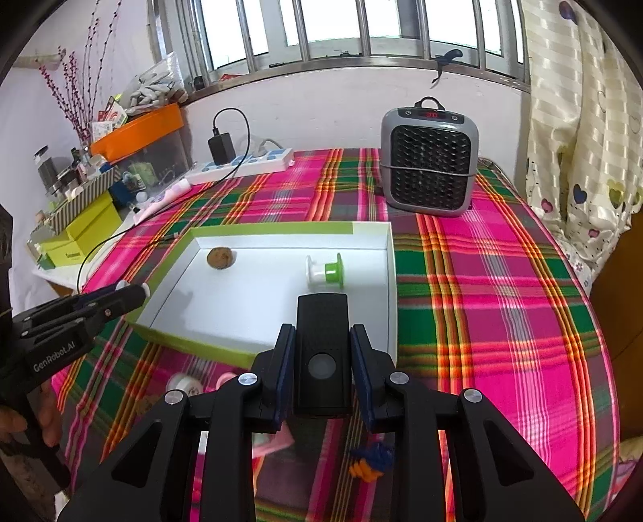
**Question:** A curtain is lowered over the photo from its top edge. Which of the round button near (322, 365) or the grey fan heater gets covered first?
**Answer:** the grey fan heater

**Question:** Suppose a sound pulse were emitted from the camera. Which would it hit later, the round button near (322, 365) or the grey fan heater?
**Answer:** the grey fan heater

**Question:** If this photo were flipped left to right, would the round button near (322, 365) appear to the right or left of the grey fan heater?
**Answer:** right

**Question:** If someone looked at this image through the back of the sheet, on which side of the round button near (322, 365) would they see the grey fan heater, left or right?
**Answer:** left

